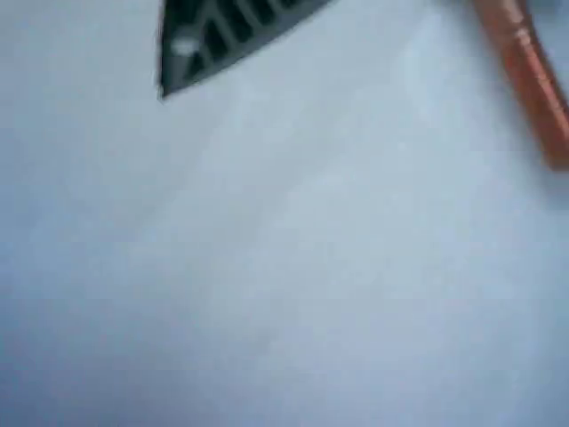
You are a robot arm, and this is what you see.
Judging from the image, how far is the point at x=450, y=184 from the point at x=531, y=152? (in cm) Digits only.

3.3

Tell me the distance between the point at x=392, y=146 and the point at x=437, y=162. (in cm) Digits only.

2.0

What's the range from the camera to the point at x=437, y=162? (in cm) Digits only.

16.3

How far does the point at x=531, y=152 lie from the point of view of this shot? (in cm) Digits only.

16.2

In this picture, how far from the camera is the point at x=468, y=199? (in cm) Digits only.

16.8

What's the depth to the point at x=511, y=154? (in cm) Digits only.

16.2

What distance is the point at x=462, y=163 from the camera at? (in cm) Digits only.

16.3

What depth does the camera see the point at x=450, y=184 at? (in cm) Digits only.

16.6

